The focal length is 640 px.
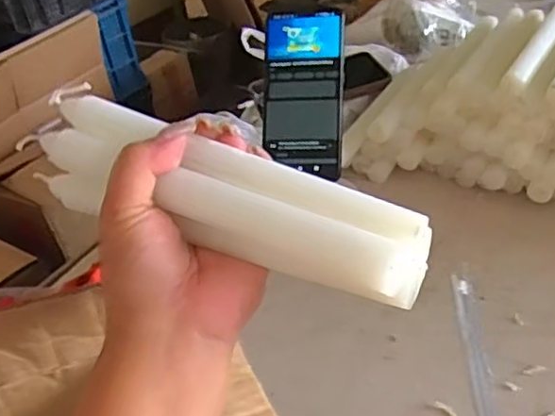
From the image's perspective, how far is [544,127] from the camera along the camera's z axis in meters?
0.568

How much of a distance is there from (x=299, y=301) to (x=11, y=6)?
157.3 cm

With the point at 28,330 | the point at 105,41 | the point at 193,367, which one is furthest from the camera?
the point at 105,41

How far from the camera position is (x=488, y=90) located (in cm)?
58.9

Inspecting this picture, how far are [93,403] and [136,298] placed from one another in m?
0.047

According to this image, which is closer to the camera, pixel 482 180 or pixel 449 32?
pixel 482 180

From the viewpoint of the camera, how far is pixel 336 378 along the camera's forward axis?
48.5cm

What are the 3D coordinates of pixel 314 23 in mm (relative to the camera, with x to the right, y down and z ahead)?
(36, -176, 612)

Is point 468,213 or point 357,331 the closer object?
point 357,331

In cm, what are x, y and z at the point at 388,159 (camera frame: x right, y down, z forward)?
(12.1, -5.3, 69.4)

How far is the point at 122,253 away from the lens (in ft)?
0.932

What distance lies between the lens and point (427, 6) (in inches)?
35.52

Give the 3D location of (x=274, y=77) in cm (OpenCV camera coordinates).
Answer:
(-0.3, -12.4, 61.6)

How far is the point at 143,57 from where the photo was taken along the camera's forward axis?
8.001ft

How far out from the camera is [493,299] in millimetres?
528

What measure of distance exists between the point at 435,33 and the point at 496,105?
1.136ft

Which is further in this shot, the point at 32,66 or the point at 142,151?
the point at 32,66

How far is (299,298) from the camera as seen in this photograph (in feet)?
1.782

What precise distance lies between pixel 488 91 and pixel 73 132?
397 mm

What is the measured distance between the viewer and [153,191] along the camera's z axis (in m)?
0.305

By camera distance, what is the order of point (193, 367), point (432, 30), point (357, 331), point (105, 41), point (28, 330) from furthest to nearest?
point (105, 41), point (432, 30), point (357, 331), point (28, 330), point (193, 367)

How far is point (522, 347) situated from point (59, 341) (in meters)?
0.326

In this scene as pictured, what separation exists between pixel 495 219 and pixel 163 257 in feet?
1.411
